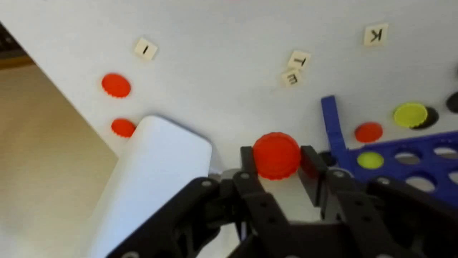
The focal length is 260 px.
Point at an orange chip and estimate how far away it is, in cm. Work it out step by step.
Pixel: (276, 157)
Opposite edges: (271, 132), (283, 178)
Span in the image = sqrt((283 - 271)**2 + (178 - 132)**2) = 48 px
True span ~ 2.9 cm
Depth = focal length * true span / span in the image = 260 * 2.9 / 48 = 15.7 cm
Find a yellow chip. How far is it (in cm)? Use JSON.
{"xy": [370, 160], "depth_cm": 28.1}
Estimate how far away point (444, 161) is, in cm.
25.5
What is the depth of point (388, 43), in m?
0.251
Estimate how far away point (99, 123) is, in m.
0.366
